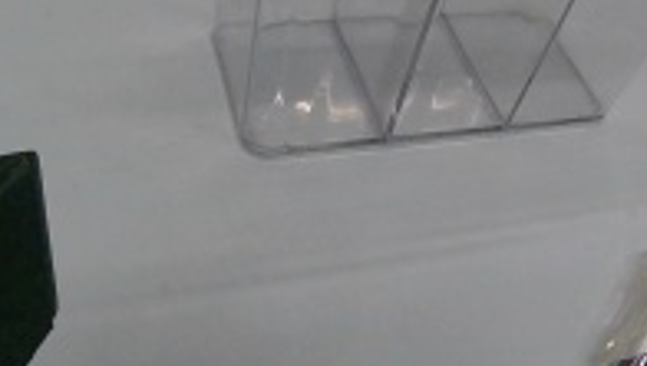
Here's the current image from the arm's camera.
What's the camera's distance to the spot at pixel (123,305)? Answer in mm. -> 171
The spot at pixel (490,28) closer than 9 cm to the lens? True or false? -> False
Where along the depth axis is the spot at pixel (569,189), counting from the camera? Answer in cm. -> 21.9
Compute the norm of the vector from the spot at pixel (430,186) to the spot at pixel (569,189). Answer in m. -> 0.045
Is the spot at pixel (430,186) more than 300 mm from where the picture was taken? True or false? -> False
